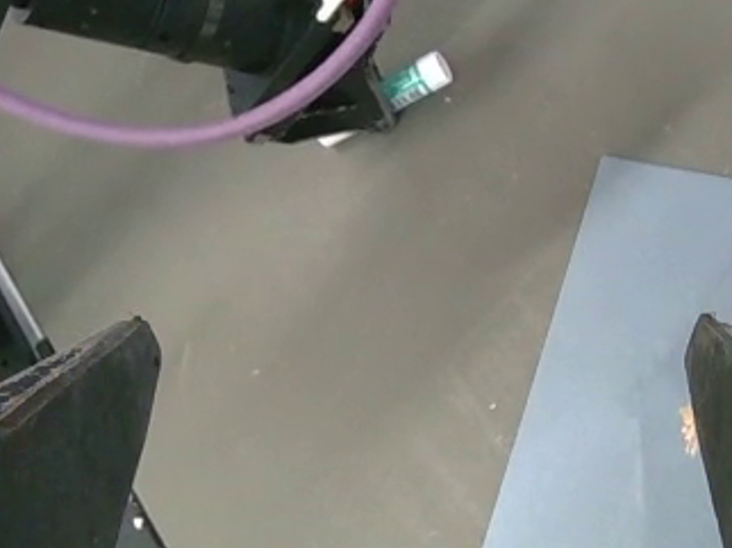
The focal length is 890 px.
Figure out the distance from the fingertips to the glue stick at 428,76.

about 34.6 centimetres

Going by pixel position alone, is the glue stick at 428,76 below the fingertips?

no

